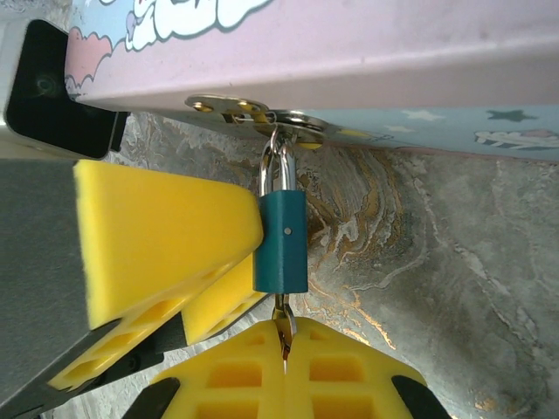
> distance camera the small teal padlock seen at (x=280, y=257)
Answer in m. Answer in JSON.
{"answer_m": 0.083}
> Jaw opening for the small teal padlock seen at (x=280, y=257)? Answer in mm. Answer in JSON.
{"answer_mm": 11}
